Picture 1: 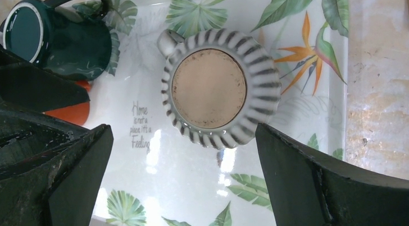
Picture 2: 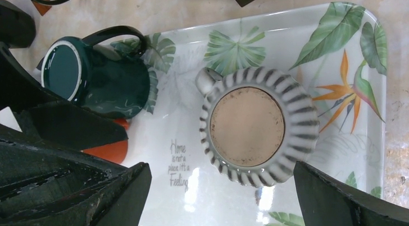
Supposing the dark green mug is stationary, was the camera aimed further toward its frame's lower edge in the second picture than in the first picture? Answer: no
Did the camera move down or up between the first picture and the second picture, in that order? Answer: up
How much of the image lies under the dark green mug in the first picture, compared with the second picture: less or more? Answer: more
